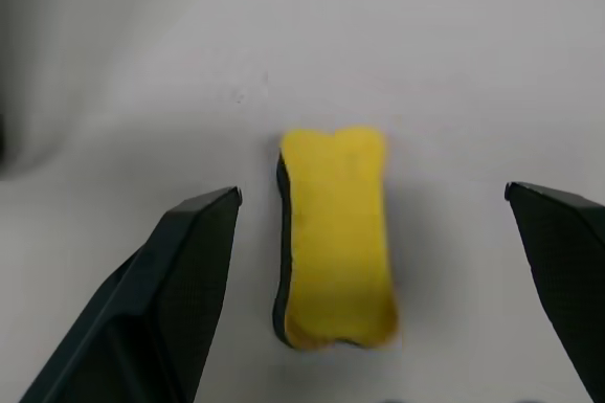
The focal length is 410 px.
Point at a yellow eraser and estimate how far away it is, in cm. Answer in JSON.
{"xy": [337, 232], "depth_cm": 12.6}
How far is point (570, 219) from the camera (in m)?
0.076
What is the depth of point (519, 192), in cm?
9.4
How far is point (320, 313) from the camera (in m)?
0.115
